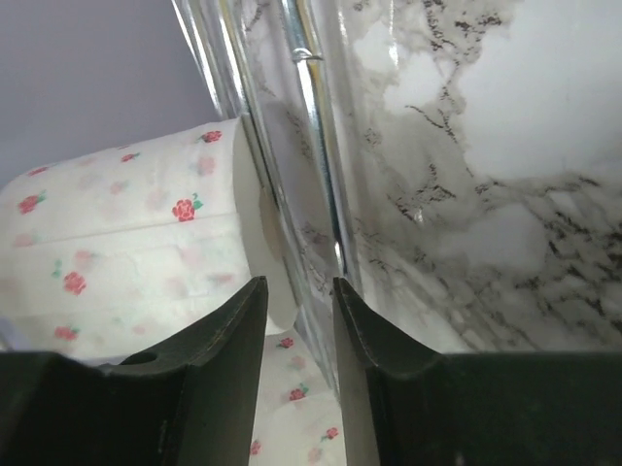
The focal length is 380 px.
Prompt: Which of these is closer to the viewer: the spot at (211, 116) or the spot at (467, 410)?
Response: Closer: the spot at (467, 410)

Prompt: For this image, is the spot at (206, 280) less than 30 cm away from the camera?
Response: Yes

Prompt: Estimate how far from the lens the spot at (496, 286) is.
Response: It's about 11.1 cm away.

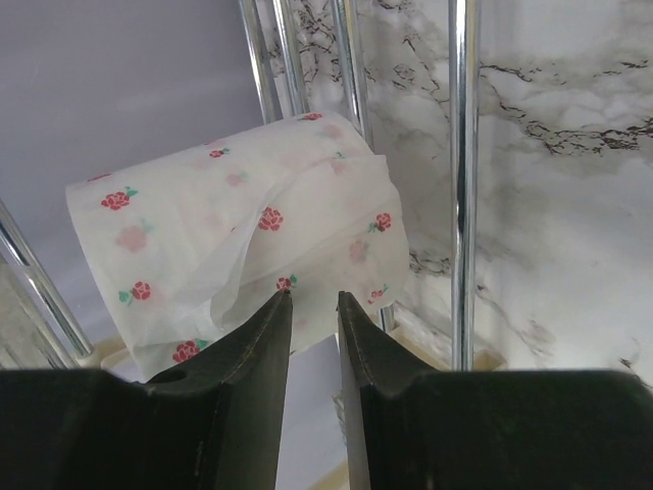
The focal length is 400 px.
Prompt: Which of these is closer to the viewer: the spot at (503, 89) or the spot at (186, 70)?
Response: Closer: the spot at (503, 89)

Prompt: For this image, is the spot at (375, 53) less than 9 cm away from the camera?
Response: No

Prompt: Estimate how far from the lens the spot at (158, 51) is.
Response: It's about 27.2 cm away.

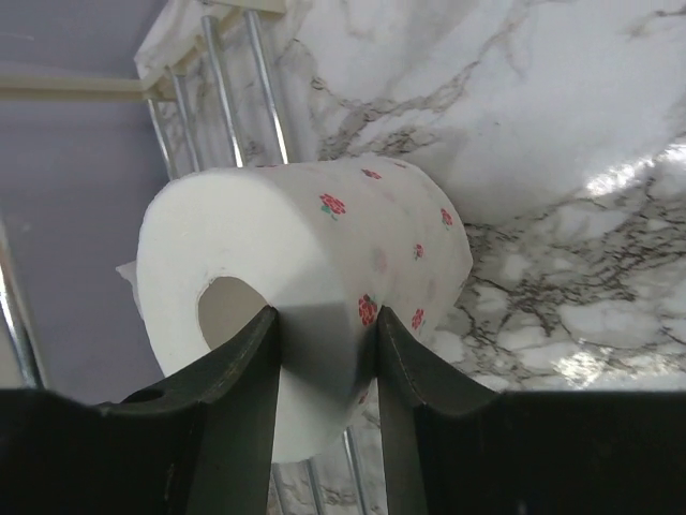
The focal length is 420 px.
Prompt: Which of these is closer to the viewer: the spot at (316, 28) or the spot at (550, 359)?
Response: Closer: the spot at (550, 359)

Prompt: For this image, is the spot at (334, 491) less than 87 cm away from the camera?
Response: Yes

Prompt: Estimate how far from the lens the spot at (232, 88) is.
Response: It's about 35.0 cm away.

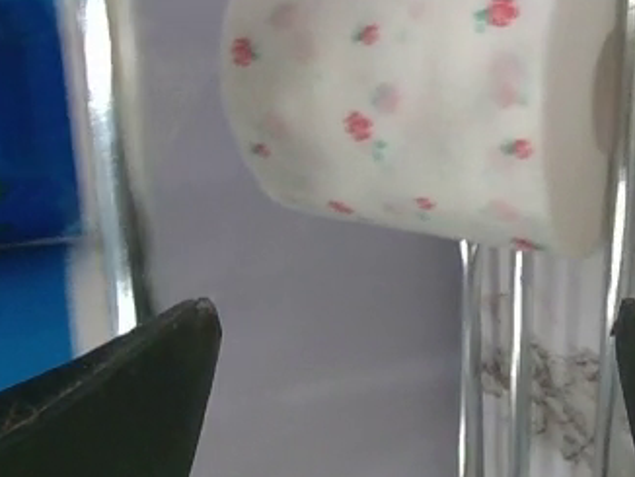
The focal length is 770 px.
Prompt: Which of these is closer to the viewer: the spot at (536, 384) or the spot at (98, 150)?
Response: Closer: the spot at (98, 150)

Prompt: For this image, is the spot at (413, 308) less than 100 cm away from the camera?
Response: Yes

Prompt: Estimate how far from the lens the spot at (223, 185) is.
Response: It's about 39.6 cm away.

